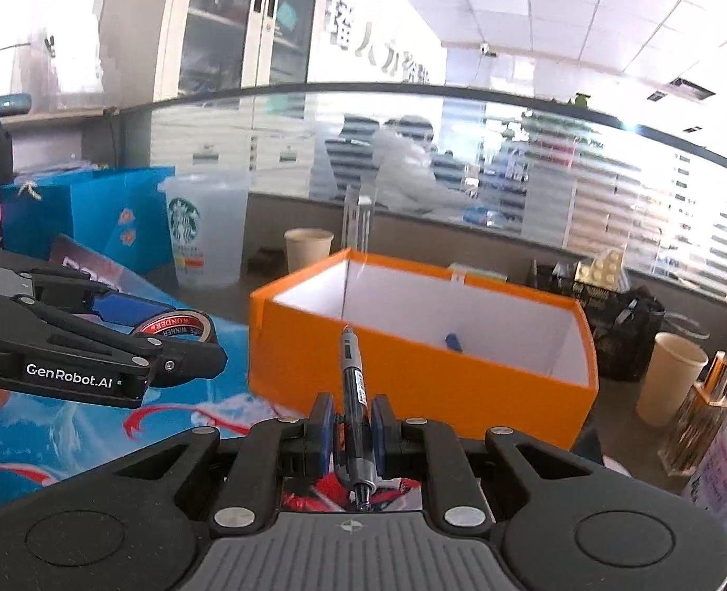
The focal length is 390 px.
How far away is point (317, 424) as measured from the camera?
0.328ft

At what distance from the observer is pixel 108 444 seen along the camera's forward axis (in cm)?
26.0

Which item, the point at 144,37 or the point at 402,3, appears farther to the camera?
the point at 402,3

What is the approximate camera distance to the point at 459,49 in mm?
4228

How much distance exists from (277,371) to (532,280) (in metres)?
0.361

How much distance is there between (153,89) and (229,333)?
793mm

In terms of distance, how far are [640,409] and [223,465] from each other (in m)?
0.473

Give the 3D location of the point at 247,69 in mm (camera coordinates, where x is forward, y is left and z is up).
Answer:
(1116, 379, 764)

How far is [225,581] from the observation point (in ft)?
0.128

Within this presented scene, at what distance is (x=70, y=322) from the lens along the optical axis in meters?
0.117

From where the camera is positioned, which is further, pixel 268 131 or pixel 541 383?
pixel 268 131

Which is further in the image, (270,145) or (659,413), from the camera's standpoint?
(270,145)

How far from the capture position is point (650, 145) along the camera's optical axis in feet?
1.413

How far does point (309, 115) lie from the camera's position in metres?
0.650

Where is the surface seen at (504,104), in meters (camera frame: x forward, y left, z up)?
(0.512, -0.214, 0.287)

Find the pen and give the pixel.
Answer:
(354,387)

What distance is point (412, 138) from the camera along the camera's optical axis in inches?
23.23

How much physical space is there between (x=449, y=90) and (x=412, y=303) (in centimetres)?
34.4
